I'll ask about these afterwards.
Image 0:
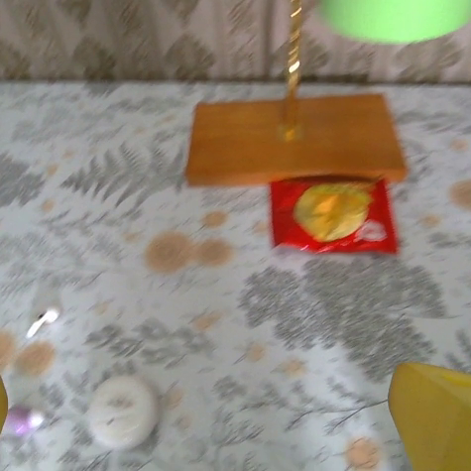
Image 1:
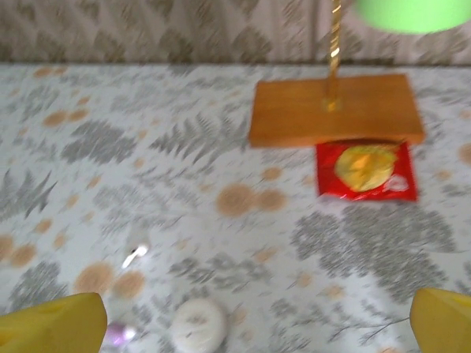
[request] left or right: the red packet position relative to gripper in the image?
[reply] right
